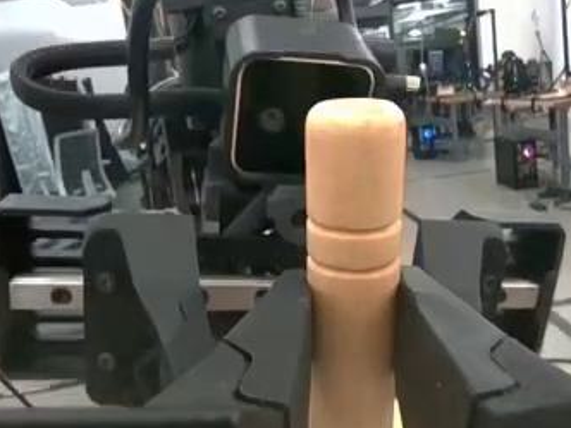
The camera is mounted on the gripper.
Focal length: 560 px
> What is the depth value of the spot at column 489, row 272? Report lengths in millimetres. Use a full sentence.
The spot at column 489, row 272 has a depth from the camera of 170 millimetres.
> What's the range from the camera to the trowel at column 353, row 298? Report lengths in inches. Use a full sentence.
The trowel at column 353, row 298 sits 3.6 inches from the camera.
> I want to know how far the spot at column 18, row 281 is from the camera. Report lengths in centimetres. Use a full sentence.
The camera is separated from the spot at column 18, row 281 by 16.5 centimetres.
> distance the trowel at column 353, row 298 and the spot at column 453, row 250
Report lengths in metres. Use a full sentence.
The trowel at column 353, row 298 and the spot at column 453, row 250 sit about 0.079 metres from each other.
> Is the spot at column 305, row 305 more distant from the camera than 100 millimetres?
no
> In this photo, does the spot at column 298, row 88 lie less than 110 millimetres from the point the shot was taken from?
no
